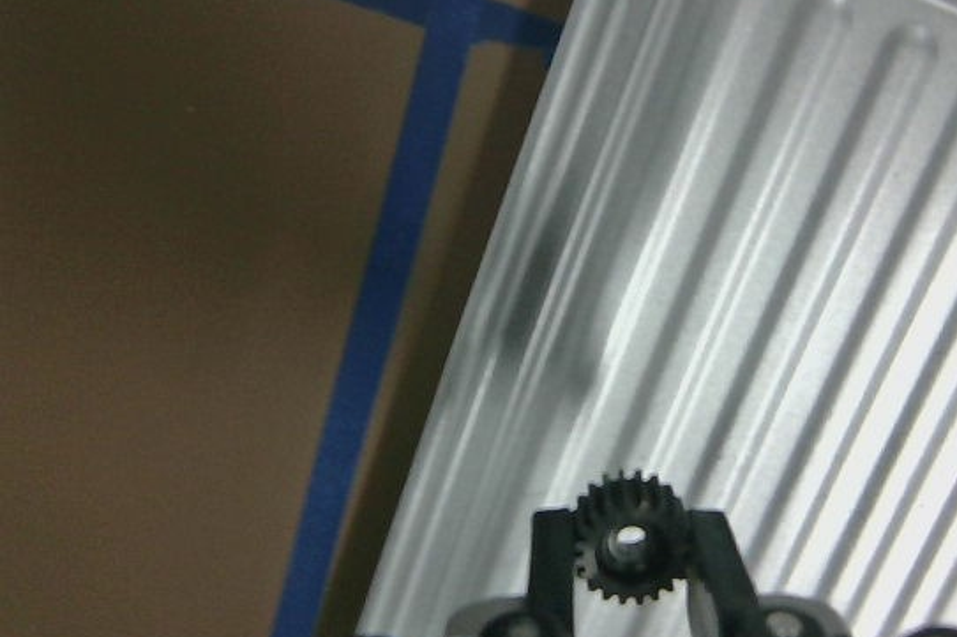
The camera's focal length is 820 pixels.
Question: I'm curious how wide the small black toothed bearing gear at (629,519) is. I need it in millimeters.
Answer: about 19 millimeters

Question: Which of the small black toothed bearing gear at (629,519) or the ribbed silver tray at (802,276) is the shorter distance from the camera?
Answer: the small black toothed bearing gear

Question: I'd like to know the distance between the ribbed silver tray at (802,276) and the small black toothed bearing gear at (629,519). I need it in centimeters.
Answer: about 7.1 centimeters

